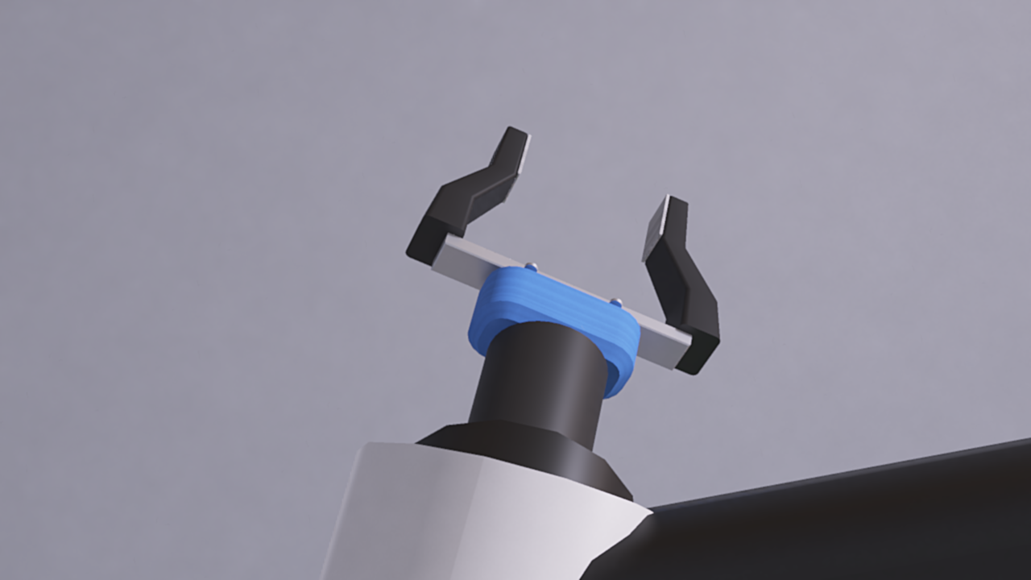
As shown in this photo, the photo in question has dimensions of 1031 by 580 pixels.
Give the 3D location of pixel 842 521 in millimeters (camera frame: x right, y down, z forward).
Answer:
(91, 64, 526)

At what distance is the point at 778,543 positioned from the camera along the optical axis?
528mm

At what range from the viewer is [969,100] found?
6.540 feet

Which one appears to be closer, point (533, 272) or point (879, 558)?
point (879, 558)

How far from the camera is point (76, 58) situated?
2005mm

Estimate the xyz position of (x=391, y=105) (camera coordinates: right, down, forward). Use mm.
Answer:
(-130, -194, 1991)

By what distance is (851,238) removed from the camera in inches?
76.91

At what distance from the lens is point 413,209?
1.961 metres

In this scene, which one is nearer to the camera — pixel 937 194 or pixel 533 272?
pixel 533 272

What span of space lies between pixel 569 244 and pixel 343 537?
139.4 cm

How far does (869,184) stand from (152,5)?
78.0 centimetres

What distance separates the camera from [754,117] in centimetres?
198.8

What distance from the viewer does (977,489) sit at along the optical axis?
1.702ft

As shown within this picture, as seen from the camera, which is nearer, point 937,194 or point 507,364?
point 507,364

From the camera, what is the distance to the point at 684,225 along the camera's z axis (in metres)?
0.745

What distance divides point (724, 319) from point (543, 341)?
1290 millimetres

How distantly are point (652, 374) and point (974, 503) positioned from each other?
140.0cm

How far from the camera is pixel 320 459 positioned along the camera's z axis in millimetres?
1893

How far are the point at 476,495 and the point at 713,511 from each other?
0.226 ft

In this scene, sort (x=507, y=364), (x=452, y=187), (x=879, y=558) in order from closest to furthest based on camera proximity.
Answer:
(x=879, y=558), (x=507, y=364), (x=452, y=187)

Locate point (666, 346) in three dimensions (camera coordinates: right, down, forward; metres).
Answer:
(0.056, 0.021, 0.705)

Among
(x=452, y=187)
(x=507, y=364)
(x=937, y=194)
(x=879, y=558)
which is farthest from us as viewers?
(x=937, y=194)

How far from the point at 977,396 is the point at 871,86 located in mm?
345
